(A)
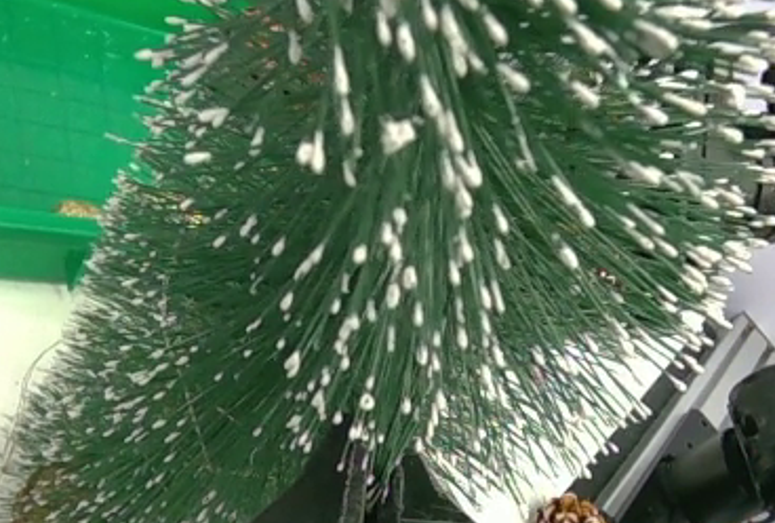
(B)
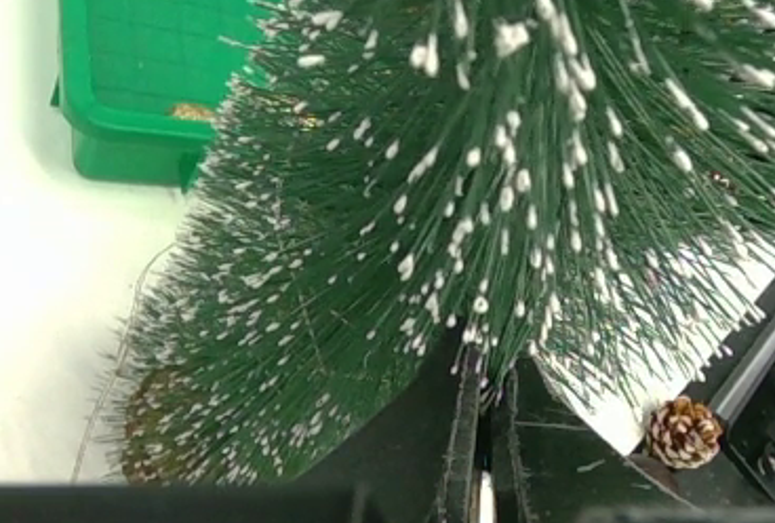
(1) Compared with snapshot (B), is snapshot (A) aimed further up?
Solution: Yes.
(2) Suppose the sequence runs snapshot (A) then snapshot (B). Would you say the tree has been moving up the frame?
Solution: Yes.
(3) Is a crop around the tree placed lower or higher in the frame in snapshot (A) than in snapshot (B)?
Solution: Lower.
